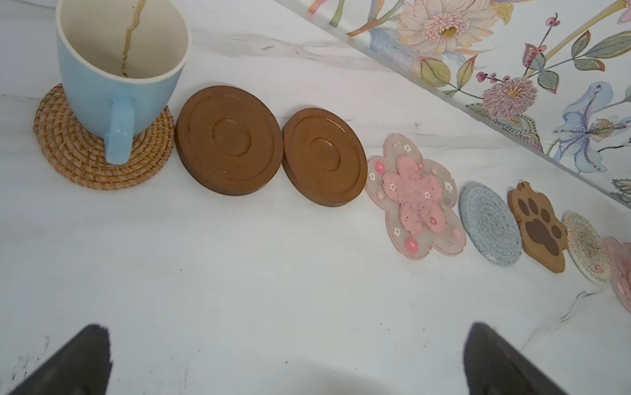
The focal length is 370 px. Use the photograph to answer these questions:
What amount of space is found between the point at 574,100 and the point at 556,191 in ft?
0.484

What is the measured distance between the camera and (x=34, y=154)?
0.267m

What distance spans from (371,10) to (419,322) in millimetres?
391

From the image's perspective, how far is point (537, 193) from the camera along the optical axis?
2.036ft

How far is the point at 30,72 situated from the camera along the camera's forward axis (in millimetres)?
280

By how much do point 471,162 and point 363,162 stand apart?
220 millimetres

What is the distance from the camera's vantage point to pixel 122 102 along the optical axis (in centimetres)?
21.3

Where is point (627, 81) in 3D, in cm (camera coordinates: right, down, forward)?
(48.8, -17.5, 60.0)

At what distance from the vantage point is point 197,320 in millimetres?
298

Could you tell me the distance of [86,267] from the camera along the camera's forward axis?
0.875 ft

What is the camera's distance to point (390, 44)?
1.868 feet

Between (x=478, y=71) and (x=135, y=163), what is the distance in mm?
543

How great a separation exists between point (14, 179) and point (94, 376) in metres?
0.240

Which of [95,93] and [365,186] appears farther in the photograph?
[365,186]

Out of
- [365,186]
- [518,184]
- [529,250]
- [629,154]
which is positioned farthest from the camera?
[629,154]

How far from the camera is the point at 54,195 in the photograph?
26.7 cm

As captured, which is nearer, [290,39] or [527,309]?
[290,39]

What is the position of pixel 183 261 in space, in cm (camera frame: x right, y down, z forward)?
(-10.8, 4.7, 30.4)

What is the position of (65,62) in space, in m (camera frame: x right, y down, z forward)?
(-0.154, -0.078, 0.207)

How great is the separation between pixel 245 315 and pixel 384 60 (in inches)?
16.82

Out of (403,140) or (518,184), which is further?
(518,184)

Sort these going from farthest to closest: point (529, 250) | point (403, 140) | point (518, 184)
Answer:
point (518, 184)
point (529, 250)
point (403, 140)

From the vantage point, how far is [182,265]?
0.994ft
